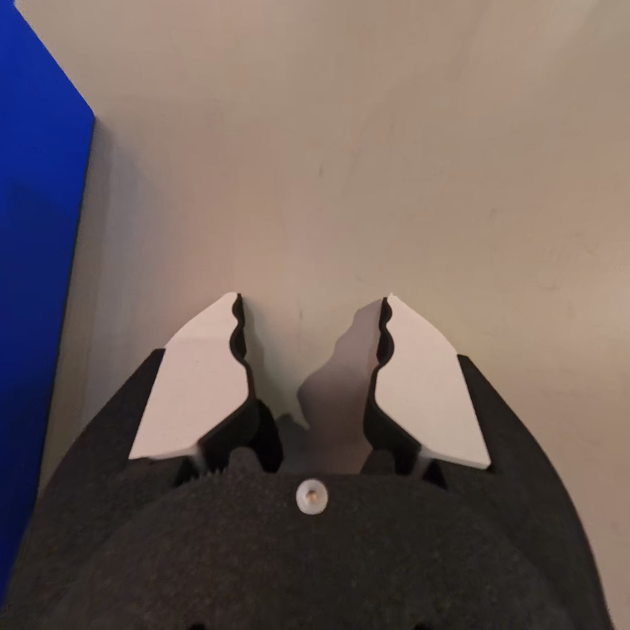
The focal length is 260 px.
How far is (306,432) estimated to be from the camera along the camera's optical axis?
0.440 ft

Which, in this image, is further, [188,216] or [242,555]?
[188,216]

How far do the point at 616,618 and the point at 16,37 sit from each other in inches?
14.57

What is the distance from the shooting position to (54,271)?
0.13 metres

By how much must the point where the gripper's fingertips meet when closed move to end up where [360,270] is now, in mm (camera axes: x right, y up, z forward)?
(26, 15, 5)

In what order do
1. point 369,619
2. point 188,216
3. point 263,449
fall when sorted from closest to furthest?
point 369,619, point 263,449, point 188,216

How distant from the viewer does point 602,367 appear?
0.464 feet

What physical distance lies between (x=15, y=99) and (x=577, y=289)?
0.29 meters

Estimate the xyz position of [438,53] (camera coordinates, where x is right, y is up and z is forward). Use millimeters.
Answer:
(81, 172, 174)

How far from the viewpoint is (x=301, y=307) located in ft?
0.48

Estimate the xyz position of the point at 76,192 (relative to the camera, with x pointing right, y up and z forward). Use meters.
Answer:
(-0.133, 0.068, 0.148)

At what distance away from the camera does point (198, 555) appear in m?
0.04

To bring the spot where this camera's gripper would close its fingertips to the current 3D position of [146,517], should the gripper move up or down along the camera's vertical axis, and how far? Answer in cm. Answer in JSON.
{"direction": "down", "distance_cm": 4.5}

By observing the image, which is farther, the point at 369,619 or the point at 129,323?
the point at 129,323

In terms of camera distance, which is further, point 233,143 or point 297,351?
point 233,143

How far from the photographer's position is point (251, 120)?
16.4 cm

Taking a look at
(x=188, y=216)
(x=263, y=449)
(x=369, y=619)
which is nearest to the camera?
(x=369, y=619)

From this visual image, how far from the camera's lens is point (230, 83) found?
16.8 cm

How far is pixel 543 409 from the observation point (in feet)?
0.45

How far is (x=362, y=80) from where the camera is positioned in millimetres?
170

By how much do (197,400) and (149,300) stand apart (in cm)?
9.9

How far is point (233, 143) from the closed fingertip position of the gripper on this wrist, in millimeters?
108

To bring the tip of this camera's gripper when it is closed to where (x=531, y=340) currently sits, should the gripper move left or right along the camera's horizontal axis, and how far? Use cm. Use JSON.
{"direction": "right", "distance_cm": 11.8}

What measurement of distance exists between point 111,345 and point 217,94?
0.17m

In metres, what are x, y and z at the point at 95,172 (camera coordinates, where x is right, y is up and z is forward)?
(-0.130, 0.085, 0.157)

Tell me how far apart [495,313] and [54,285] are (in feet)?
0.76

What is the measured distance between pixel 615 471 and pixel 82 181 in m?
0.33
